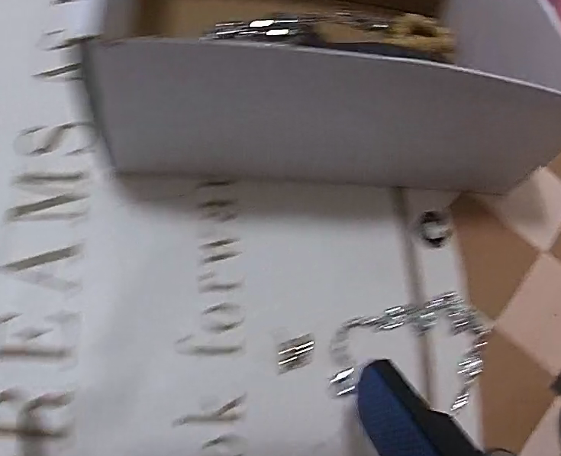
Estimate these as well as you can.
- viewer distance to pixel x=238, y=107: 136 mm
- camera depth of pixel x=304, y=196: 181 mm
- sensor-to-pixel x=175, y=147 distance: 154 mm
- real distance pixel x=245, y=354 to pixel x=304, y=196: 64 mm
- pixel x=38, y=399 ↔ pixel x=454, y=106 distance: 164 mm
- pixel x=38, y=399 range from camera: 129 mm
